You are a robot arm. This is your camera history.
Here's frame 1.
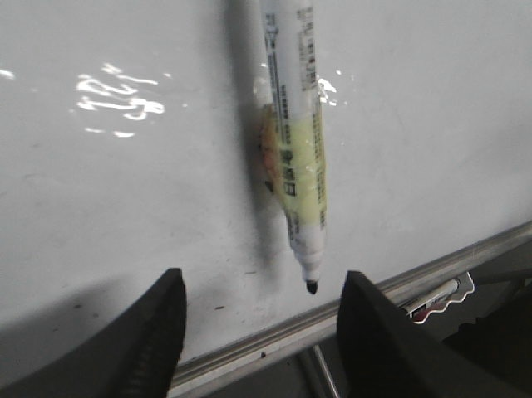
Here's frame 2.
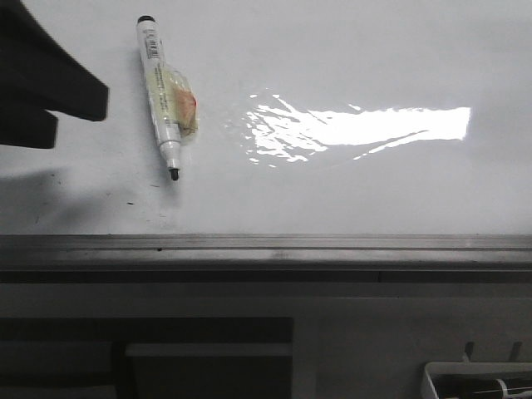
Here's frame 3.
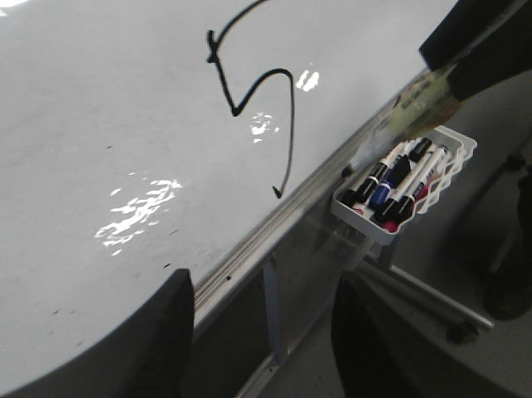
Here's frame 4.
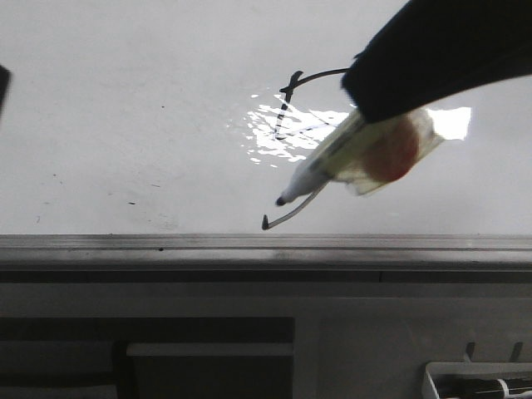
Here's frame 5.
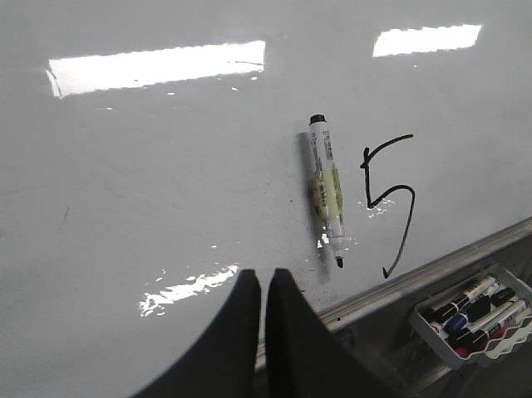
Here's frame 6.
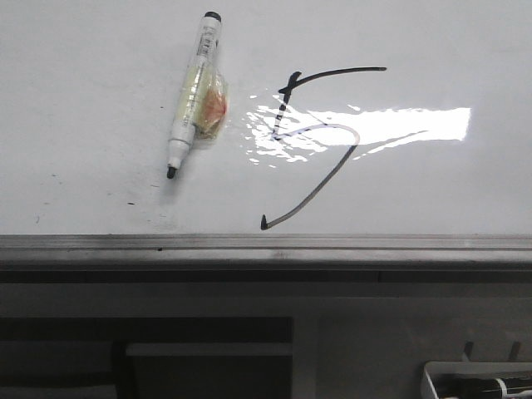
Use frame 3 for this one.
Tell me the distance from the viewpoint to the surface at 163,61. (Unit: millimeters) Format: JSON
{"result_mm": 237}

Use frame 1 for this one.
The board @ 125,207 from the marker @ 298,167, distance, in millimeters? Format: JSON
{"result_mm": 61}

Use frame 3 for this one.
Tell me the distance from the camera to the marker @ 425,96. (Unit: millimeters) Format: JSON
{"result_mm": 210}

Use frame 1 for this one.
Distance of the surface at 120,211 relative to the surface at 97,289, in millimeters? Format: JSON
{"result_mm": 28}

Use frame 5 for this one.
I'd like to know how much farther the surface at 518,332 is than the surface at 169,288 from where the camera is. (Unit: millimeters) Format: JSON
{"result_mm": 279}

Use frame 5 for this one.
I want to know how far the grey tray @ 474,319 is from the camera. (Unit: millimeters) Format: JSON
{"result_mm": 548}

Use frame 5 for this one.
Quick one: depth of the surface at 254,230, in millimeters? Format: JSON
{"result_mm": 313}

